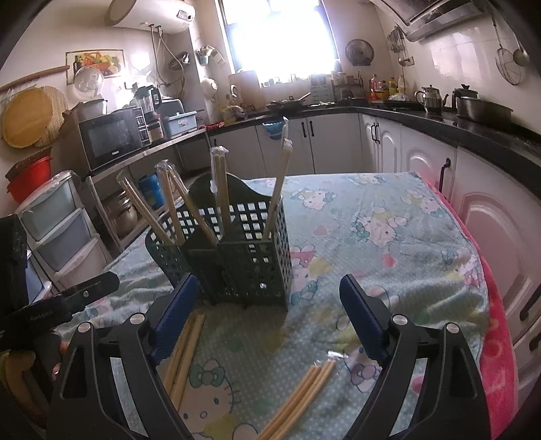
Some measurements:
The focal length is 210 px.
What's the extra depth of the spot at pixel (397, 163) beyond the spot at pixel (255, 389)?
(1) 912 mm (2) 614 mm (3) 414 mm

2

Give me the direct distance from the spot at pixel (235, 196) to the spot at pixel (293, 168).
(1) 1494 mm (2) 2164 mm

1

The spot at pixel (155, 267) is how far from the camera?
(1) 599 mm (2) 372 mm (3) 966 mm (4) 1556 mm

2

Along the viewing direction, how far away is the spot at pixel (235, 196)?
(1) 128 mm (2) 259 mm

2

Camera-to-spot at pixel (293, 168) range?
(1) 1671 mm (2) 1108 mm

1

